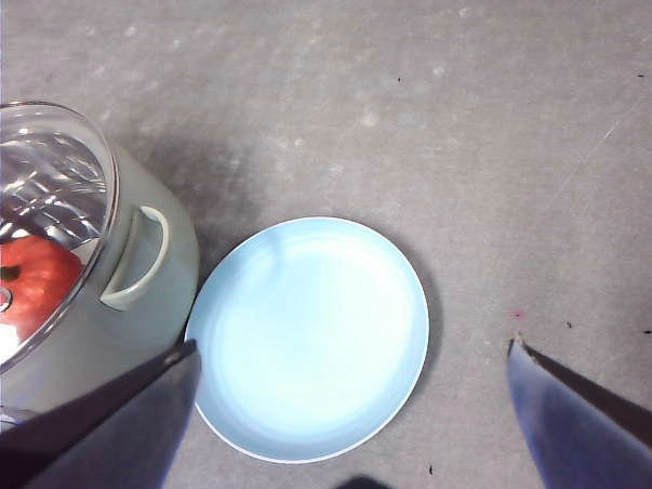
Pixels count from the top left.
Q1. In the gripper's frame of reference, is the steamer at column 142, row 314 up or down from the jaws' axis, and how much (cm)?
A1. down by 9.3 cm

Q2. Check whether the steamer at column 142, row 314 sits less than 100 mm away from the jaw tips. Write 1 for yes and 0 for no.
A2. 0

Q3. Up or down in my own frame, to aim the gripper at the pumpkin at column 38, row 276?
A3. down

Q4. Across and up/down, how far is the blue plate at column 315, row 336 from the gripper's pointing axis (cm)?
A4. left by 3.2 cm; down by 13.5 cm

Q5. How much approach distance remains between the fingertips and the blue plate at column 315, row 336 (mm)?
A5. 239 mm

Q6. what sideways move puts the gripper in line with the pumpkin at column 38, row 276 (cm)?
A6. left by 23.1 cm

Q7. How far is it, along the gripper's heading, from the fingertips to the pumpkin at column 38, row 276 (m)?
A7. 0.215 m

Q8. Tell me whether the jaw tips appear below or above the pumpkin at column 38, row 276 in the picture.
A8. below

